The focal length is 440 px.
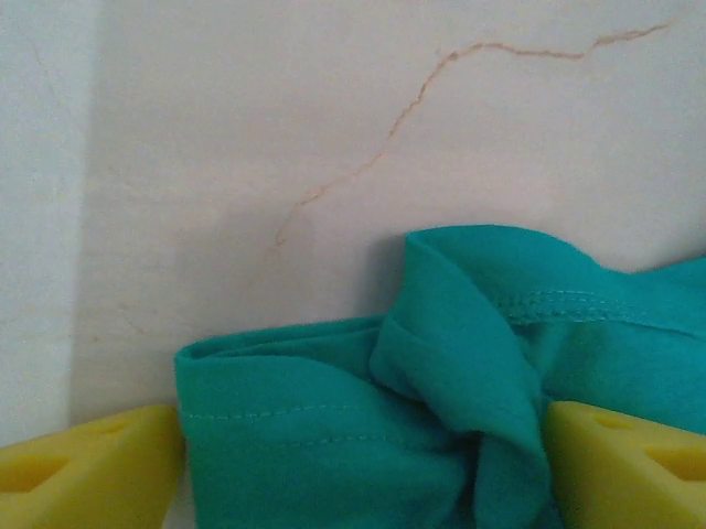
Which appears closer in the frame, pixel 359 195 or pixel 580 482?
pixel 580 482

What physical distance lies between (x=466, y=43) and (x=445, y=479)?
10.0 cm

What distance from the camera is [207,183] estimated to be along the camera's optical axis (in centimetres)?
9.3

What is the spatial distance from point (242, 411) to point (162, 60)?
2.91 inches

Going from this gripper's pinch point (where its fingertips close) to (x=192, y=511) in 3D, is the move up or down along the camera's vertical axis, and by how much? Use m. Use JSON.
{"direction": "down", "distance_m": 0.020}

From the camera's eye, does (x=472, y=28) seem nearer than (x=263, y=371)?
No

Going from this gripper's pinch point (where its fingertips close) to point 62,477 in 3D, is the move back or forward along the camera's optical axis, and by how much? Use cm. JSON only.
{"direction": "back", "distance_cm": 3.0}

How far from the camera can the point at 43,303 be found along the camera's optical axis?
0.283 feet

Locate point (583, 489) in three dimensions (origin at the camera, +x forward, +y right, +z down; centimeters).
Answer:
(7.9, 4.2, 4.1)

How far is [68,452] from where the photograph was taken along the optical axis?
0.072 metres

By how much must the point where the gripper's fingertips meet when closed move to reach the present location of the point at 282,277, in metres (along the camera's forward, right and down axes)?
(0.004, -0.017, -0.032)

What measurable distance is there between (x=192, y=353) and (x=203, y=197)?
3.3cm

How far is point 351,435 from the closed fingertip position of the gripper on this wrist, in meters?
0.012

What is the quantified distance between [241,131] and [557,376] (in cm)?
8.9

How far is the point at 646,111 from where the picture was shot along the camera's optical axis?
0.395 ft

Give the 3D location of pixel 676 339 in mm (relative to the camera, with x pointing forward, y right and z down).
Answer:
(99, 74, 18)

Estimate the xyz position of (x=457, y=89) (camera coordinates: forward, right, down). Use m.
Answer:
(0.107, 0.026, -0.043)

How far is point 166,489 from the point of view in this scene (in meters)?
0.089

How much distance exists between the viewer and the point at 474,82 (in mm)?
108

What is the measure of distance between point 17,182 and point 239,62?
0.051 metres

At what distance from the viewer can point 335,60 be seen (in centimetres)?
9.9

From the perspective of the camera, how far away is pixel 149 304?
0.091m

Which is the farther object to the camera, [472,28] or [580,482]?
[472,28]

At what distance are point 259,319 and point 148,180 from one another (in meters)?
0.038

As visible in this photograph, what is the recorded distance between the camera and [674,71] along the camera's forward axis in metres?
0.123
